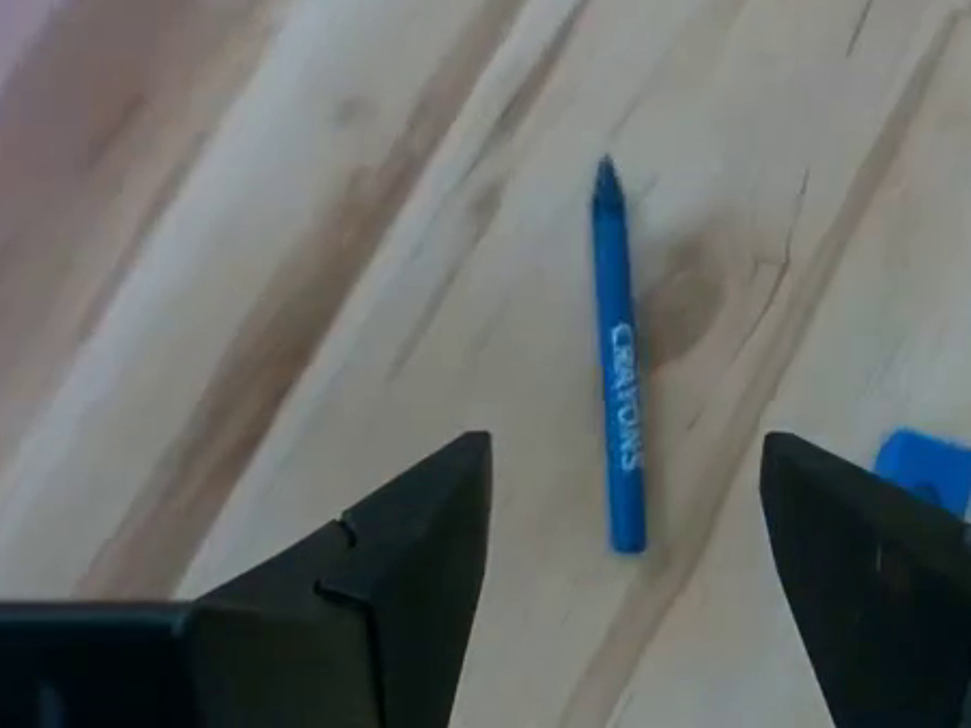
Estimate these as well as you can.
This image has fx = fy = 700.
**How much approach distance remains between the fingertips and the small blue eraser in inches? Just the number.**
1.9

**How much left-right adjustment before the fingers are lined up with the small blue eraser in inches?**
2.8 to the right

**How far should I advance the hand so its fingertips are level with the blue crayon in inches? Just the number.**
2.0

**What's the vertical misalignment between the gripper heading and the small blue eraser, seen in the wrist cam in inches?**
1.1 down

